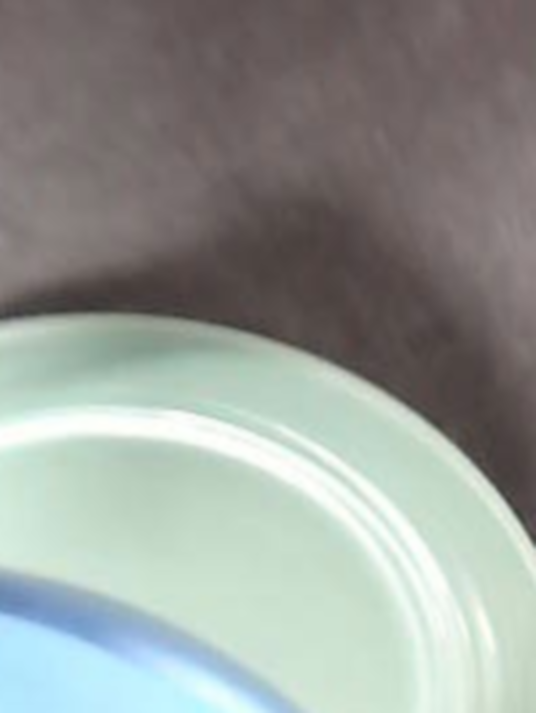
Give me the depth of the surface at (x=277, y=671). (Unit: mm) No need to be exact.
261 millimeters.

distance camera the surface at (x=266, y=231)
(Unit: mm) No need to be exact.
It's about 244 millimeters away.

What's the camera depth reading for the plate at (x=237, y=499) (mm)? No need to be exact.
The camera is 248 millimeters from the plate at (x=237, y=499).

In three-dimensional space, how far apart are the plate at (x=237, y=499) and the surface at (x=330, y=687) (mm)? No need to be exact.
Approximately 51 millimeters.

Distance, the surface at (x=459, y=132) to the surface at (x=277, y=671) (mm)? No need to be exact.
Roughly 117 millimeters.

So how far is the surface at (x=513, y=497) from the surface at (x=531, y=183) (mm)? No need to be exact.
Somewhere around 66 millimeters.

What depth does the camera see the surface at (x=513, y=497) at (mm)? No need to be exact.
I'd say 268 millimeters.

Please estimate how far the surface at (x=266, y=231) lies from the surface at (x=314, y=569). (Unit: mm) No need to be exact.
~71 millimeters

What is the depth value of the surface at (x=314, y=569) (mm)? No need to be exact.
Somewhere near 256 millimeters.

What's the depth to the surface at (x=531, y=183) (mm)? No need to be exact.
Around 252 millimeters.

